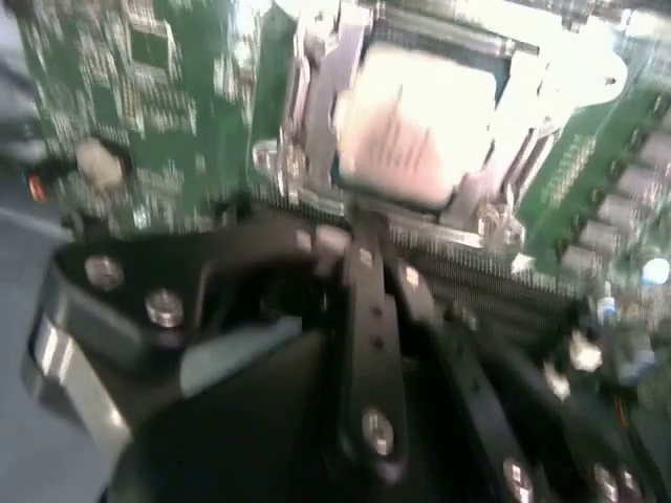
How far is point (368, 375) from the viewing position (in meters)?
0.07

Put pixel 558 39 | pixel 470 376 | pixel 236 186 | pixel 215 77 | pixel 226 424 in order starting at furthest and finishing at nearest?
pixel 236 186 → pixel 215 77 → pixel 558 39 → pixel 470 376 → pixel 226 424

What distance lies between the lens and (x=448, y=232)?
15.2 centimetres

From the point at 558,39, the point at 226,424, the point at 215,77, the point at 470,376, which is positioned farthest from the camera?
the point at 215,77

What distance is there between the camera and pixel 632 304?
0.16 metres

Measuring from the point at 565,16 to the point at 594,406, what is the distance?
161 mm

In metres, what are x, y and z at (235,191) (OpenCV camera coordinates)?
(-0.040, -0.023, 0.166)

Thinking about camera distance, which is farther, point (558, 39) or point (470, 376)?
point (558, 39)

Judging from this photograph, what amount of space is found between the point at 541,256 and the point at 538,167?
0.122ft

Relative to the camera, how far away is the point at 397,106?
12.6cm

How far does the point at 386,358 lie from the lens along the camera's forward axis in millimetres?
79

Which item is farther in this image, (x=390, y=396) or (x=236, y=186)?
(x=236, y=186)

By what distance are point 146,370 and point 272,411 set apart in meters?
0.02

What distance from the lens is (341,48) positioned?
12.1 cm

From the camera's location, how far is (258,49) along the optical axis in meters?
0.13

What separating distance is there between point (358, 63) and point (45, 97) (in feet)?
0.42

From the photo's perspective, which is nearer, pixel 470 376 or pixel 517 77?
pixel 470 376

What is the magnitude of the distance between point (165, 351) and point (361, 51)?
0.10m

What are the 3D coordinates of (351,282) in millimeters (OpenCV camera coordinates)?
(4, 8, 98)

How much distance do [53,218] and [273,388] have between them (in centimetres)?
18.0

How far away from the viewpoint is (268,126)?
14.8 cm

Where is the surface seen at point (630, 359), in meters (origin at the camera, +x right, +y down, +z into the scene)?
(0.119, 0.044, 0.165)

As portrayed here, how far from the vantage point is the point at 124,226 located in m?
0.19
